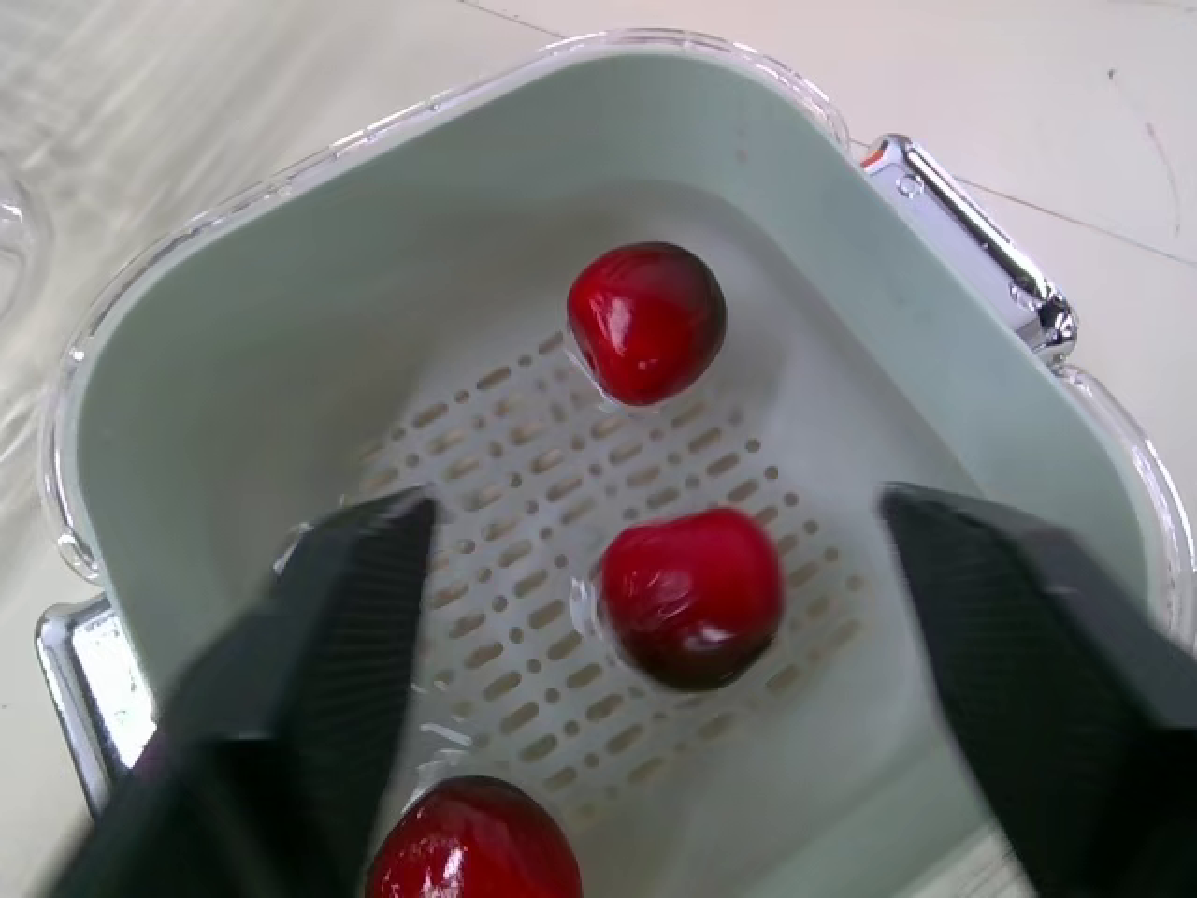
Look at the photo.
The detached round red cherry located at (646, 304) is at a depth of 15.1 centimeters.
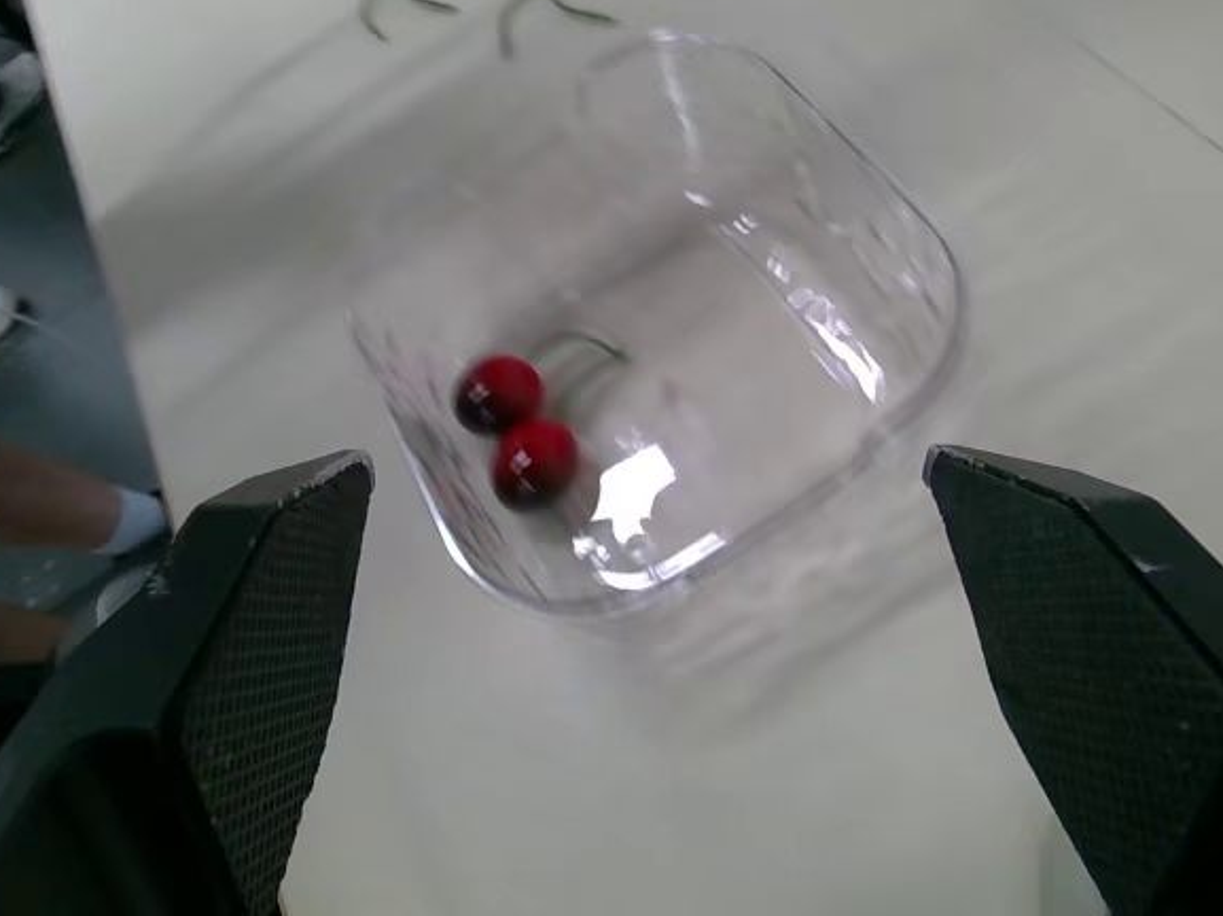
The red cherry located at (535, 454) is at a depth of 26.1 centimeters.
